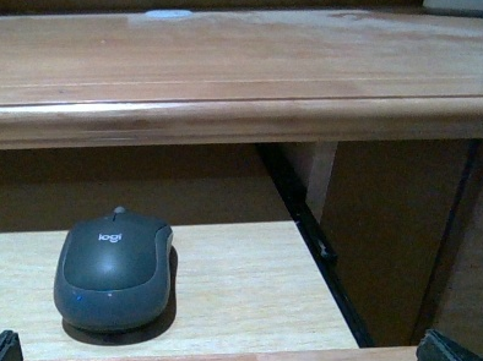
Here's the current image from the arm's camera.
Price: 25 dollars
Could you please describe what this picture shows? A dark computer mouse sits on a light wooden surface beneath a brown wooden tabletop, on what looks like an open drawer or pull-out shelf.
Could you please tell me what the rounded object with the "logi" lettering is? It is a computer mouse.
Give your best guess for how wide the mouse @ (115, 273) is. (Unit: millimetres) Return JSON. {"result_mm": 55}
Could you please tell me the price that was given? 25 dollars
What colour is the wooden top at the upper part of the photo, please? The wooden top is brown.
